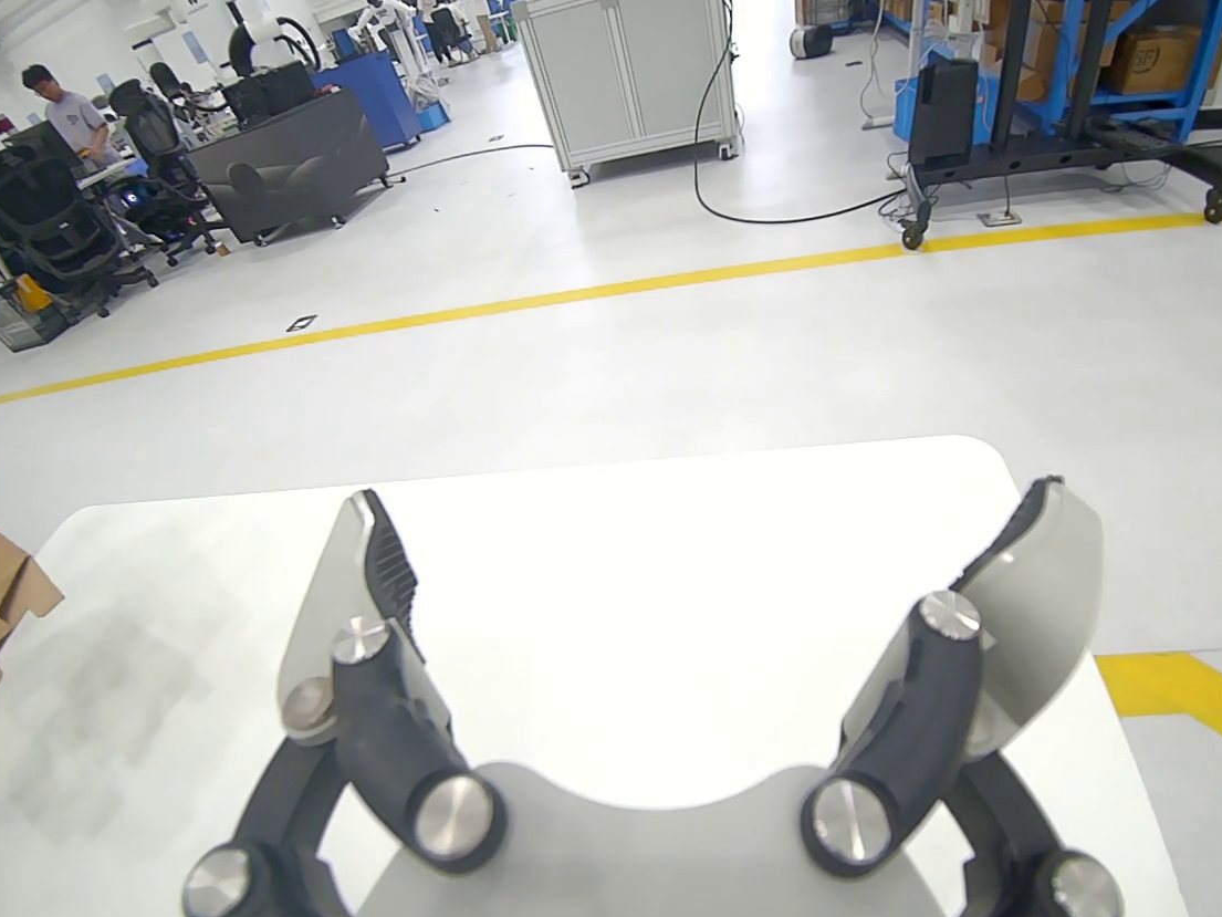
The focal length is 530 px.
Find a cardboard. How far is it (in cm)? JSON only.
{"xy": [1153, 62], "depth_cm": 183.8}
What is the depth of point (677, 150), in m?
2.951
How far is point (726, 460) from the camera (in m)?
0.452
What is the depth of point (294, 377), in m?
2.021
